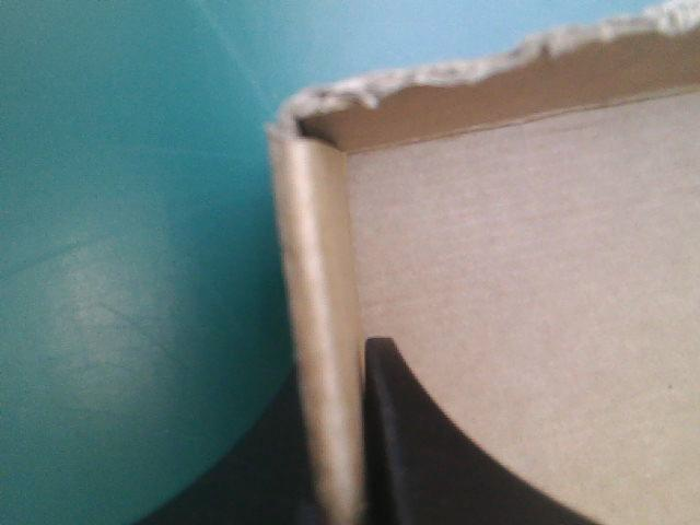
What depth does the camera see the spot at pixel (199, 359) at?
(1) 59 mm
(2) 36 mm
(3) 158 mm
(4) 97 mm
3

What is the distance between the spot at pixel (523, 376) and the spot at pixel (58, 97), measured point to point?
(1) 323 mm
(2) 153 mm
2

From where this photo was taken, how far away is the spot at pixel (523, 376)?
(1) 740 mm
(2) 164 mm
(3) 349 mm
2

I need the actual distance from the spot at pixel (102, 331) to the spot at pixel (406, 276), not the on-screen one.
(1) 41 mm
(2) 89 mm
2

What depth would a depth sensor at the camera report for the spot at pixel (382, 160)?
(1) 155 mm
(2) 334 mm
1

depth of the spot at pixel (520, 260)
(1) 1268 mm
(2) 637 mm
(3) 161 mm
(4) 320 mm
3

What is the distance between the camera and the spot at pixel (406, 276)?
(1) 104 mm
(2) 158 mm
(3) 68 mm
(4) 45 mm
2

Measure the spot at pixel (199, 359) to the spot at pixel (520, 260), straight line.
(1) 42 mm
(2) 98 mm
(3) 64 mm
2

